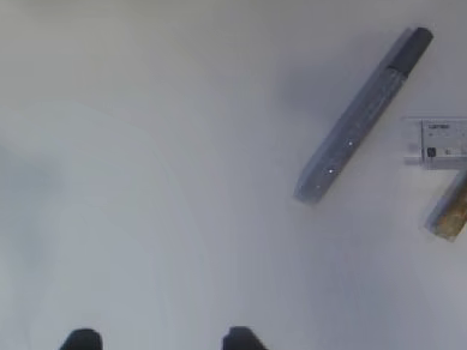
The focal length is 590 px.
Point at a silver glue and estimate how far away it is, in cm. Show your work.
Position in the image: (361, 114)
Opposite edges: (300, 201), (425, 29)
Apparent size = sqrt((425 - 300)^2 + (201 - 29)^2) = 213 px
Physical size ≈ 12.9 cm
Distance = focal length * physical size / apparent size = 590 * 12.9 / 213 = 35.7 cm
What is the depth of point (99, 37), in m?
0.360
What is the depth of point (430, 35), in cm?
36.2
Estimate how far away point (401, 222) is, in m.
0.362
